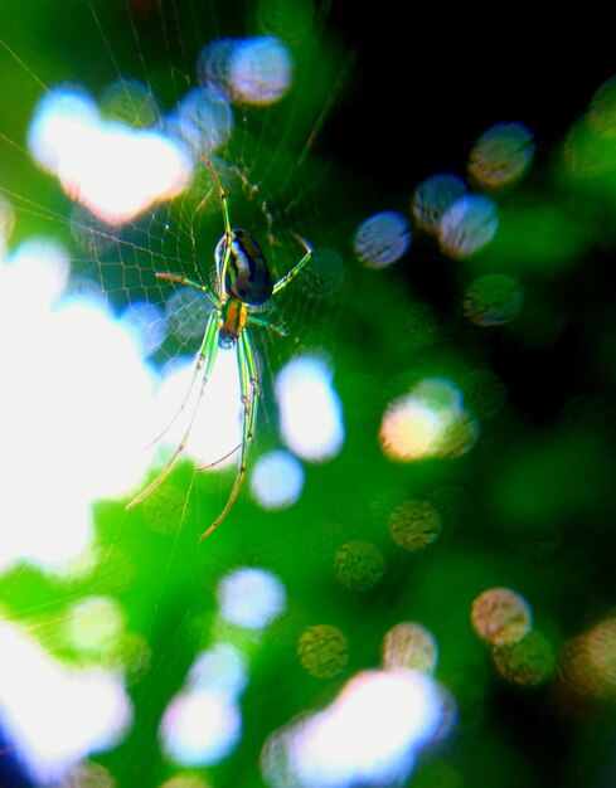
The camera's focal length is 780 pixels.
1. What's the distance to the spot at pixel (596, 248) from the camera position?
5.1 centimeters.
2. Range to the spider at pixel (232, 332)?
4.4 centimeters.
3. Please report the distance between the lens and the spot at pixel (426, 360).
5.5 centimeters.
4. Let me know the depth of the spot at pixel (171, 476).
4.2 centimeters.
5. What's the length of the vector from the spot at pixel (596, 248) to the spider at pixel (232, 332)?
2.5 centimeters.
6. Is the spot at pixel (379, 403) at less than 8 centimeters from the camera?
Yes.
